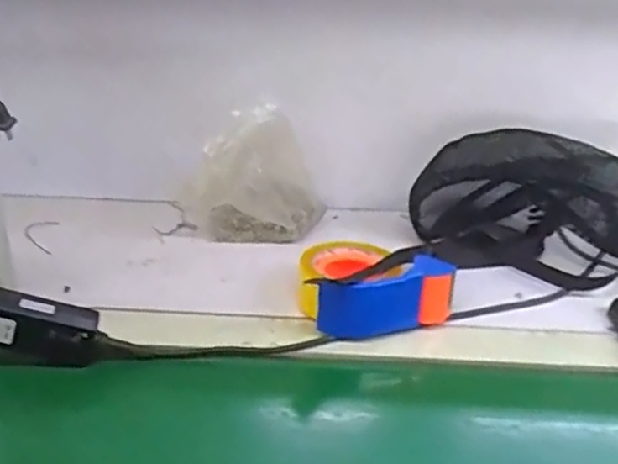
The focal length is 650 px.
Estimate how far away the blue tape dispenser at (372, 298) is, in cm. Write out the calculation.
Endpoints: (314, 316), (454, 282)
True span ~ 15.3 cm
Span in pixels = sqrt((454 - 314)**2 + (316 - 282)**2) = 144 px
Distance = focal length * true span / span in pixels = 650 * 15.3 / 144 = 69.1 cm
